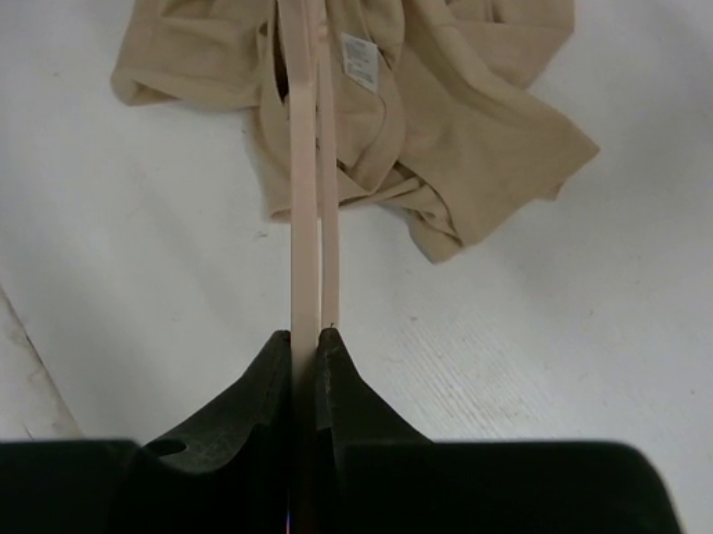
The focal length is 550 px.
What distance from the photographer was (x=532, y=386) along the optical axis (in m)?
0.393

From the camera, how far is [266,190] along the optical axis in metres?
0.417

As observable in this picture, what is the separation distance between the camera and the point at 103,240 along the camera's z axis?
1.312 feet

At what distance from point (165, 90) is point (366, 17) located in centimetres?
16.2

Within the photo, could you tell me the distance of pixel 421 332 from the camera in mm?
397

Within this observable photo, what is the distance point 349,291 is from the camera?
402mm

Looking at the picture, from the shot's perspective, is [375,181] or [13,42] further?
[13,42]

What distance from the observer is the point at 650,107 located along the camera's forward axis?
455mm

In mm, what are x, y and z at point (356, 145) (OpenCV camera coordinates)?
(0, -85, 387)

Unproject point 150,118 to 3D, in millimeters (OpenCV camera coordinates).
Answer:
(-164, -118, 427)

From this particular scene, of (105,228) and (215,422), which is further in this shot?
(105,228)

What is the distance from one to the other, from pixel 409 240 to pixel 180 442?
0.349 metres

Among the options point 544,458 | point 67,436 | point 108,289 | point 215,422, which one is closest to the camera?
point 544,458

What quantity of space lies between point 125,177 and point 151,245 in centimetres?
6.0

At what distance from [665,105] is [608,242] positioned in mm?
133

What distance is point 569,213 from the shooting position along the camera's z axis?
42.8cm

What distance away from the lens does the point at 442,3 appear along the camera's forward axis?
39.0cm

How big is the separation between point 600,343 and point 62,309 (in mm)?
391

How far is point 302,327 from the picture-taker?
13.6 cm

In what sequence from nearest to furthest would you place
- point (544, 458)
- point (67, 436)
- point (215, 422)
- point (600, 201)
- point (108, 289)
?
point (544, 458) < point (215, 422) < point (67, 436) < point (108, 289) < point (600, 201)

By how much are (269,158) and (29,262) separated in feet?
0.638

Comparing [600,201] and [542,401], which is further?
[600,201]

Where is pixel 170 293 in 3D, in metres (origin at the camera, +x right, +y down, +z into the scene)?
(-0.136, 0.020, 0.393)
